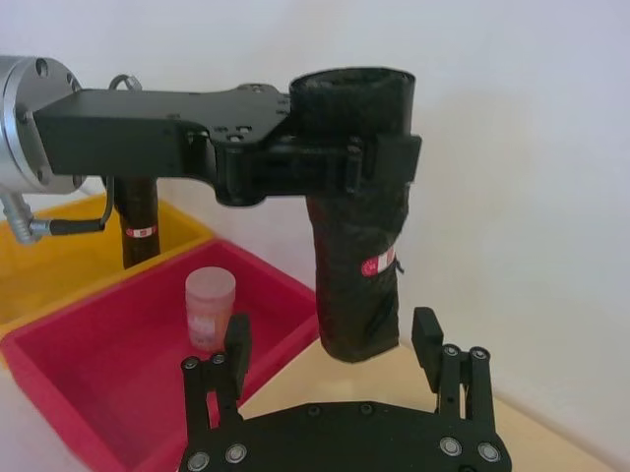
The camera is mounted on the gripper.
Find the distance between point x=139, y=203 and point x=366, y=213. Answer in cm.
33.9

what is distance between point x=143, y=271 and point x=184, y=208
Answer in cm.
13.1

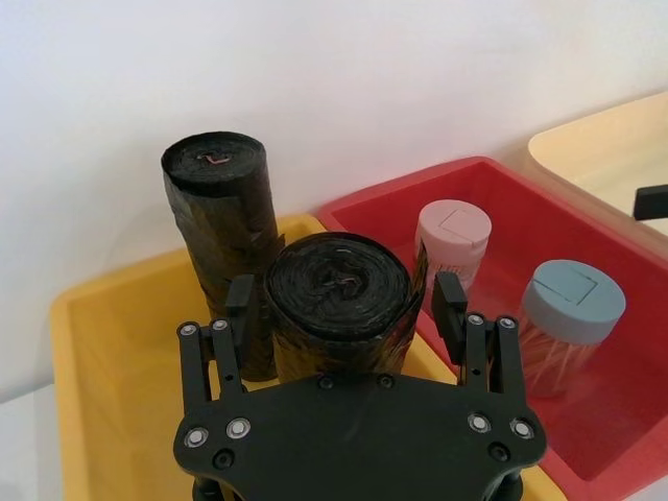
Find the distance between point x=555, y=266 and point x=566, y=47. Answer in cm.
25.0

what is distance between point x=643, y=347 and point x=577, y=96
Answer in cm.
27.6

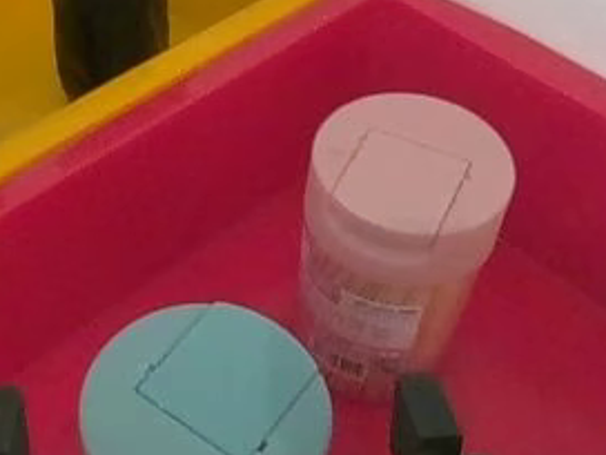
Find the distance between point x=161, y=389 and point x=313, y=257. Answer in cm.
7.2

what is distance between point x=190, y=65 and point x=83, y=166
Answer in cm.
4.9

